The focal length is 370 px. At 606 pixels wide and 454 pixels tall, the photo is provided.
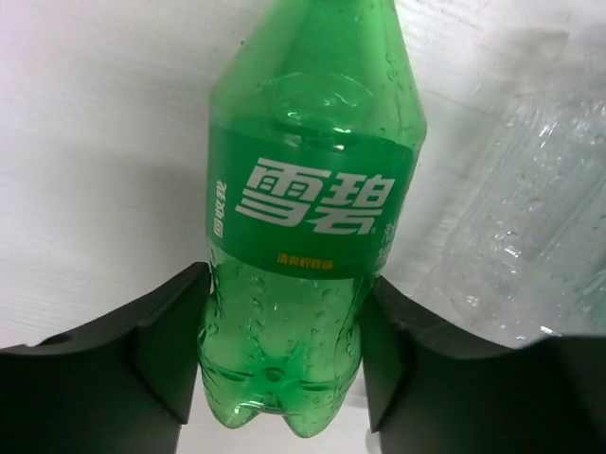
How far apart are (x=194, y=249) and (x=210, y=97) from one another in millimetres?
71

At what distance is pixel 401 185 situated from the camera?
0.328 ft

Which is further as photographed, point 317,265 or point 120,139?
point 120,139

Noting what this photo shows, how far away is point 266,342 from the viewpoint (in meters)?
0.11

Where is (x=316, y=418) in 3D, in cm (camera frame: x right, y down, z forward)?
(0.7, 6.5, 12.7)

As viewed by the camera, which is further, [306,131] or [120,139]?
[120,139]

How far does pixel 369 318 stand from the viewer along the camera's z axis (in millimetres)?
90

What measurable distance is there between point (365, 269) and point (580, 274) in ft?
0.46

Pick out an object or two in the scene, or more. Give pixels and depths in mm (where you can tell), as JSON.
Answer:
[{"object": "green bottle", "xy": [303, 218], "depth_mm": 93}, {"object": "plain clear bottle", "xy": [529, 218]}]

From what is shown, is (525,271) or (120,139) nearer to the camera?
(120,139)

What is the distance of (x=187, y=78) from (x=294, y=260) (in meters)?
0.07

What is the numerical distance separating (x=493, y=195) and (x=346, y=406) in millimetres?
152

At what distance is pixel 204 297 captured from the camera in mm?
109

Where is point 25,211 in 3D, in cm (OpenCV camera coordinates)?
(-11.1, -0.8, 15.1)

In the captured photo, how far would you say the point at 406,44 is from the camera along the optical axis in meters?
0.12

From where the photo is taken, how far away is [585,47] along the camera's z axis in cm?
12.2

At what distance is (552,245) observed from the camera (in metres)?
0.17

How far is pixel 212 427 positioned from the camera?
24.3 centimetres
